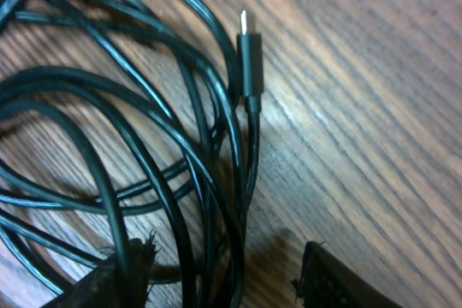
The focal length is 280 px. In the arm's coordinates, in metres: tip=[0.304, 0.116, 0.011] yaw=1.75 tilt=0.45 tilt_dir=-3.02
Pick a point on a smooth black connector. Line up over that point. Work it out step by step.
Smooth black connector: pixel (250, 38)
Where the gripper would land: (228, 245)
Error right in the image ≈ 0.008 m
Error up in the image ≈ 0.080 m
Image right, in the arm's axes = (cos(yaw), sin(yaw)) = (cos(1.75), sin(1.75)) = (-0.178, 0.984)
Image up, in the arm's axes = (-sin(yaw), cos(yaw)) = (-0.984, -0.178)
Move = error right × image right + error up × image up = 0.008 × (-0.178, 0.984) + 0.080 × (-0.984, -0.178) = (-0.080, -0.006) m
Goal = tip + move = (0.304, 0.116) + (-0.080, -0.006) = (0.224, 0.110) m
Distance to move = √((-0.080)² + (-0.006)²) = 0.080 m
Lined up before moving (within 0.02 m)? 0.080 ≥ 0.02, so no
